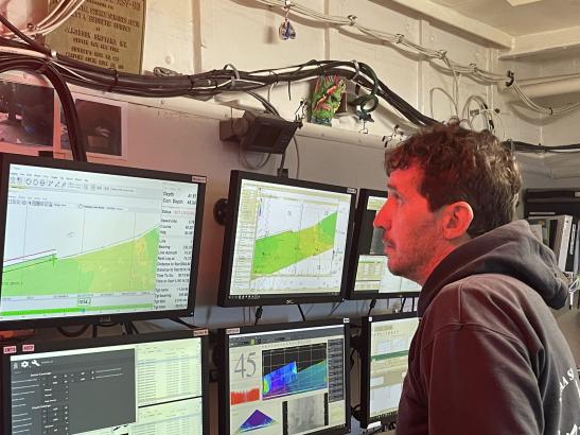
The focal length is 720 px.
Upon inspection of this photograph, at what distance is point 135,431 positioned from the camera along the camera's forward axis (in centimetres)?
171

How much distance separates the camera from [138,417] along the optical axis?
172 cm

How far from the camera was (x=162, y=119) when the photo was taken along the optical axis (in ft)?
6.68

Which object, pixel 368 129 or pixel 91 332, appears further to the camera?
pixel 368 129

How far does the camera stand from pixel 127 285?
1756 mm

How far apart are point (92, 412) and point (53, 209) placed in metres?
0.47

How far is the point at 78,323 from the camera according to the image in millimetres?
1663

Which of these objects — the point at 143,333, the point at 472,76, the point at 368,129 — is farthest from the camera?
the point at 472,76

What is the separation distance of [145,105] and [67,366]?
29.9 inches

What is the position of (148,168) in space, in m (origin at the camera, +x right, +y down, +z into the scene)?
(-0.39, -0.14, 2.01)

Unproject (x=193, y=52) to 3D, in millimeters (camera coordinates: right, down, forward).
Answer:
(-303, -517, 2256)

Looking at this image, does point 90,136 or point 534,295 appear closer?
point 534,295

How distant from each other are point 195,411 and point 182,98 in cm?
88

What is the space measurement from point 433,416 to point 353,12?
2201 millimetres

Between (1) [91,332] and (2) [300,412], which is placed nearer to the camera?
(1) [91,332]

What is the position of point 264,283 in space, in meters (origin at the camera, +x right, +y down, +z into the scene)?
(-0.08, 0.20, 2.16)

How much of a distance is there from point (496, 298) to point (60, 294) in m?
0.99

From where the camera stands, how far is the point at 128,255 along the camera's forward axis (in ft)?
5.73

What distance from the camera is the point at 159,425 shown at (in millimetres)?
1768

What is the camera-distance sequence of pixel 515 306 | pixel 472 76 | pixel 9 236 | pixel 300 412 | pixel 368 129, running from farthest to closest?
pixel 472 76, pixel 368 129, pixel 300 412, pixel 9 236, pixel 515 306

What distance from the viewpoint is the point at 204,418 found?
1.87 metres

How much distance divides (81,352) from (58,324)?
83mm

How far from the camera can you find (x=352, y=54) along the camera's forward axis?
291cm
